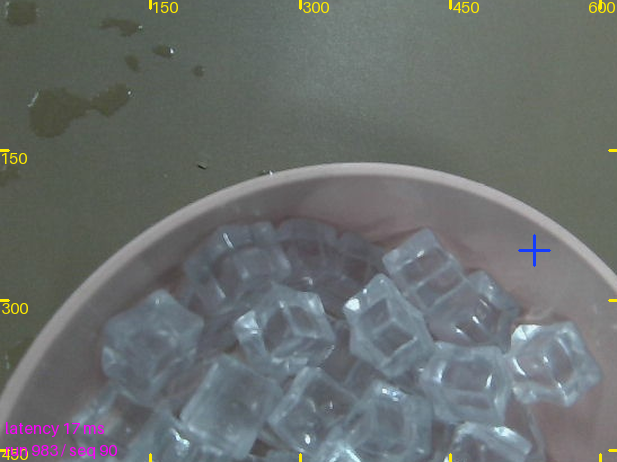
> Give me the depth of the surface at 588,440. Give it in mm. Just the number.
180
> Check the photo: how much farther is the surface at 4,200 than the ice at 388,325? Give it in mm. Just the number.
48
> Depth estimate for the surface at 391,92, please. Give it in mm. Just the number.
252
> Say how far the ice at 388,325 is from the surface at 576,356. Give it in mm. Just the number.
63
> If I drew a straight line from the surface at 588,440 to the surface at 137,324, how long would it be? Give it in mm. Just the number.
157
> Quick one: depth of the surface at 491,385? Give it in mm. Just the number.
170
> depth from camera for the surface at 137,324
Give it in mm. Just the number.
152
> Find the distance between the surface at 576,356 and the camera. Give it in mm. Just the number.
171
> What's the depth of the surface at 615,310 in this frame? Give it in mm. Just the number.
156
